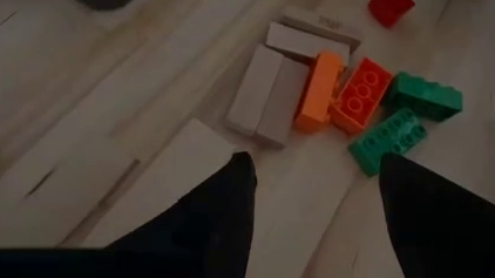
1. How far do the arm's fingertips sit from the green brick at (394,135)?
22.4 cm in a straight line.
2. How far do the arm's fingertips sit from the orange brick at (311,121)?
18.7 cm in a straight line.
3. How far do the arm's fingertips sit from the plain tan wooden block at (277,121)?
19.2 cm in a straight line.
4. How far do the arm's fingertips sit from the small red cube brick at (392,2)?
30.7 cm in a straight line.
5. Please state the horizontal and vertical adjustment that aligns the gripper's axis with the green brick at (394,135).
Aligning the claw with the green brick at (394,135) in the tool frame takes 8.0 cm to the right and 7.5 cm down.
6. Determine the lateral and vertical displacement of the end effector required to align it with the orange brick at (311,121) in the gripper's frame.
Aligning the claw with the orange brick at (311,121) in the gripper's frame takes 0.9 cm to the right and 5.6 cm down.
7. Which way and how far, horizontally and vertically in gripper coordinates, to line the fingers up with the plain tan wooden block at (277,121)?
It's 1.8 cm to the left and 5.7 cm down in the gripper's frame.
